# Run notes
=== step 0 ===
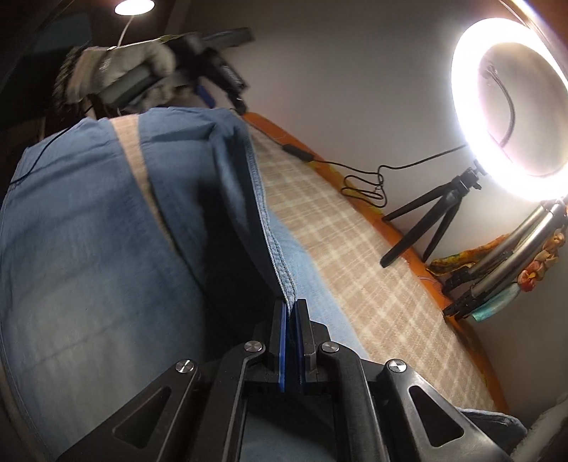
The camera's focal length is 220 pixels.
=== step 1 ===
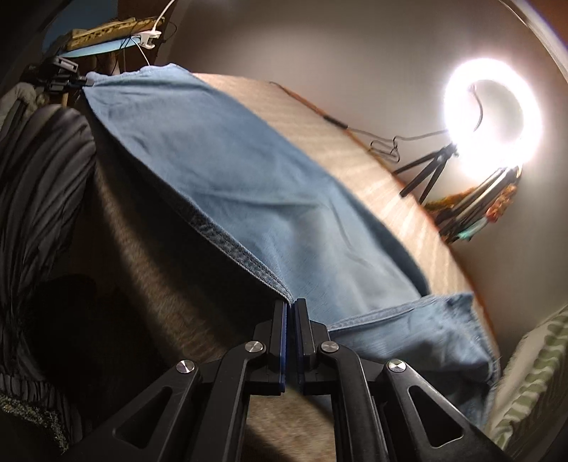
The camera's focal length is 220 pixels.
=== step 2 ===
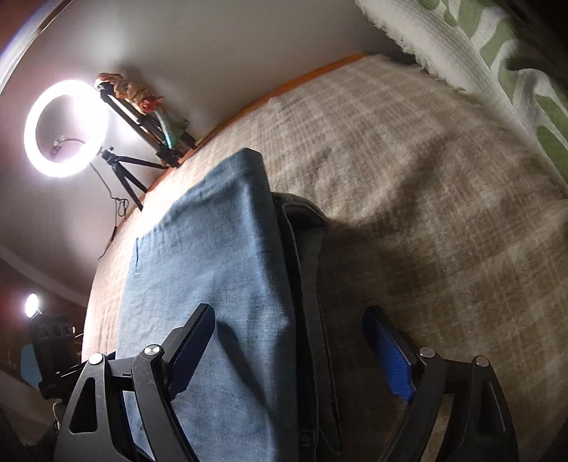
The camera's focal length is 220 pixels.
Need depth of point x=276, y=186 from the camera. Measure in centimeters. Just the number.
21.5

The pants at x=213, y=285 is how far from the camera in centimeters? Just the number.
13.1

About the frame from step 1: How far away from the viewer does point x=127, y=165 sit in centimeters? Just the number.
14.1

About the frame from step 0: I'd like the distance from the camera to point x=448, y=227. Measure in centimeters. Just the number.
31.8

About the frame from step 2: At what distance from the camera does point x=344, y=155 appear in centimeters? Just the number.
18.6

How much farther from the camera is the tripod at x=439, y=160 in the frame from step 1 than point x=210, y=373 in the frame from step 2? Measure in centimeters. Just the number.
30.7

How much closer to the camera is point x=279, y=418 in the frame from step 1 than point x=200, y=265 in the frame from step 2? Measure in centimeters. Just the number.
3.9

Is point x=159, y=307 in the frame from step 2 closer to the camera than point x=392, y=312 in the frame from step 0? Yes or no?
Yes.

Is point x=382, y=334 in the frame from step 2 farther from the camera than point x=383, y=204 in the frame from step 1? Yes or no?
No.

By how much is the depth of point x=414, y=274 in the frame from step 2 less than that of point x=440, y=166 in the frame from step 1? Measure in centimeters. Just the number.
32.3

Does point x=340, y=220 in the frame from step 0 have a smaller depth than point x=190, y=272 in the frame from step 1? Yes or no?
No.

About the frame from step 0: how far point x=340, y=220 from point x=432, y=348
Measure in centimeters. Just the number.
24.3

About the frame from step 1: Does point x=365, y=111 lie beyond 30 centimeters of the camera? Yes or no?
Yes.

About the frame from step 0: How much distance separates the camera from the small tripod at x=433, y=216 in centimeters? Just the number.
26.8

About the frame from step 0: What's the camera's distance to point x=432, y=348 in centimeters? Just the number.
23.8

